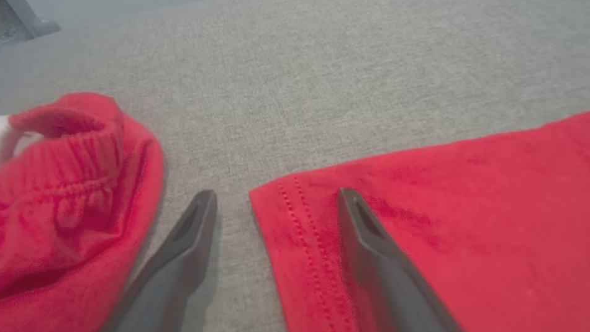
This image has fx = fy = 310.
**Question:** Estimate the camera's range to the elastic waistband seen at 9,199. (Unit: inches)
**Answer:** 3.3in.

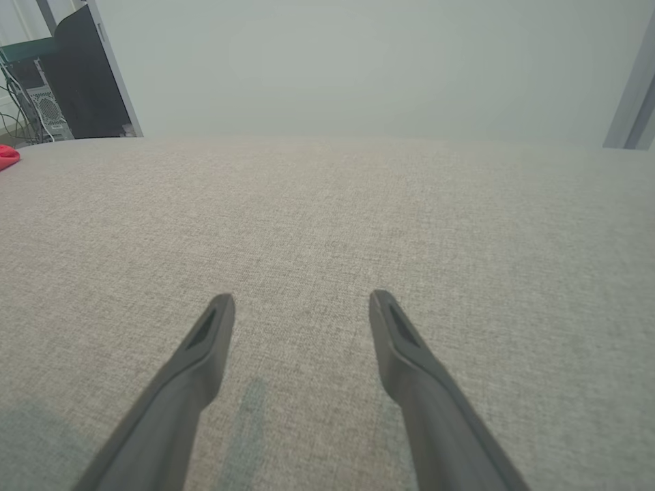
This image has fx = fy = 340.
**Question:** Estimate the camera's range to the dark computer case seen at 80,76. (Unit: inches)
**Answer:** 40.5in.

